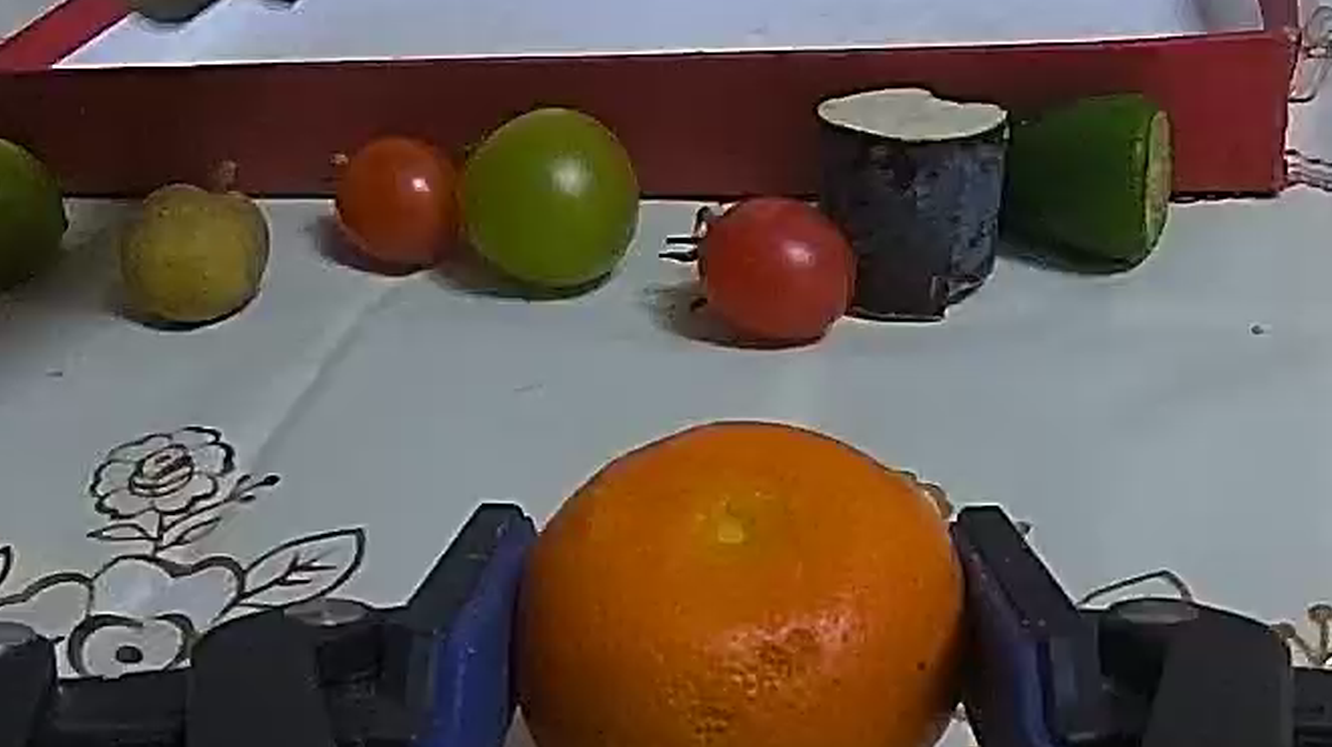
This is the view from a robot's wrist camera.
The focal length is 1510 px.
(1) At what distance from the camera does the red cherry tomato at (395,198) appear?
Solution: 30.1 cm
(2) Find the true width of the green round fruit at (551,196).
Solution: 3.4 cm
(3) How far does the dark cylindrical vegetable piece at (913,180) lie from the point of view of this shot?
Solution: 26.7 cm
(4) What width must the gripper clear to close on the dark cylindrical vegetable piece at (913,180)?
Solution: 3.2 cm
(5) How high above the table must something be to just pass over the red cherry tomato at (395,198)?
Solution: 2.1 cm
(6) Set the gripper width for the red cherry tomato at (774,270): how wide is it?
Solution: 2.7 cm
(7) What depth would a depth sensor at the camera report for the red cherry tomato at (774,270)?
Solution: 26.1 cm
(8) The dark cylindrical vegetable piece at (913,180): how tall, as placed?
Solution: 3.1 cm
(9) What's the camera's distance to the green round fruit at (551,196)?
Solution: 28.3 cm
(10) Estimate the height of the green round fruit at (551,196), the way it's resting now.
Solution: 3.0 cm
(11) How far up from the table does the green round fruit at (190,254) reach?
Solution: 2.1 cm
